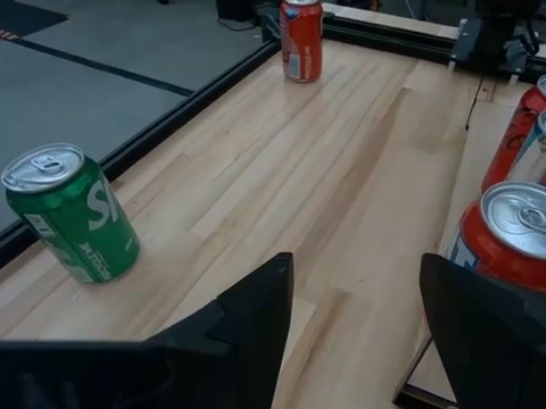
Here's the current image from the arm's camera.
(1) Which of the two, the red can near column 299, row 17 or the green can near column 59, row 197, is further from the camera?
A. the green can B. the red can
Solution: B. the red can
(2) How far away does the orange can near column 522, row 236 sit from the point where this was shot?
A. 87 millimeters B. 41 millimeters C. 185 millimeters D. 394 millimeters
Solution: C. 185 millimeters
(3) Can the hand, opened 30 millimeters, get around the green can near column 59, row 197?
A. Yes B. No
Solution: B. No
